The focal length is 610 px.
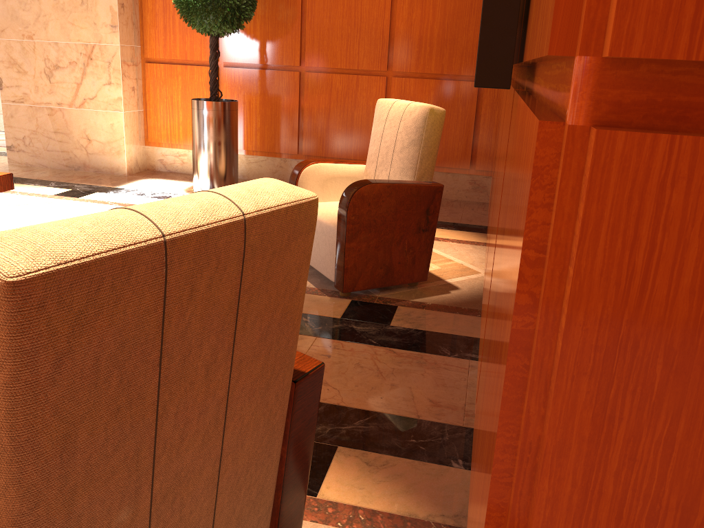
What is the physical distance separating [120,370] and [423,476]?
1.28 m

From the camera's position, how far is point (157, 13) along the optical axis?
5.68 meters

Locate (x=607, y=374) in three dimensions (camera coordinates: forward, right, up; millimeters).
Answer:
(480, 201, -106)

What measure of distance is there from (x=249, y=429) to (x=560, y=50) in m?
0.83

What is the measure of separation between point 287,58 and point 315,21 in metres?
0.42

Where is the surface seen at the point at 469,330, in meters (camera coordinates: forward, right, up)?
(2.80, 0.54, -0.42)

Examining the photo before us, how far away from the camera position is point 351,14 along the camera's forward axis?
17.4 feet

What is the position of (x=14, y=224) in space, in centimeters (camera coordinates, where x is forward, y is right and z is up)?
(407, -226, 10)

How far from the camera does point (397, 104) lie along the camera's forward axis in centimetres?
336

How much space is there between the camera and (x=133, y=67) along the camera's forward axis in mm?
5750

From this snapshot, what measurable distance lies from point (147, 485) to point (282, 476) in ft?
1.36

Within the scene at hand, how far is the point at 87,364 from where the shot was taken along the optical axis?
70cm

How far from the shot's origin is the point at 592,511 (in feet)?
1.69

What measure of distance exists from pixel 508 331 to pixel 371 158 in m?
3.00

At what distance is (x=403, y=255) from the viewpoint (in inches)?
125

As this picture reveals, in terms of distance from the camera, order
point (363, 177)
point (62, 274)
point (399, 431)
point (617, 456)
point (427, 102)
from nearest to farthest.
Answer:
point (617, 456)
point (62, 274)
point (399, 431)
point (363, 177)
point (427, 102)

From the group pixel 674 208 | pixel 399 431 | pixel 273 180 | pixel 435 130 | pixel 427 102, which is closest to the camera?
pixel 674 208

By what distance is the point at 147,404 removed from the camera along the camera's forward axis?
31.9 inches

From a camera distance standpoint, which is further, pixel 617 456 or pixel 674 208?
pixel 617 456

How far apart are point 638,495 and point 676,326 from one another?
0.15m

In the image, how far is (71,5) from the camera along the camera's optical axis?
217 inches

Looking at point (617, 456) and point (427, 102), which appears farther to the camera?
point (427, 102)

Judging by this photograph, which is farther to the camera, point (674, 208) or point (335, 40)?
point (335, 40)
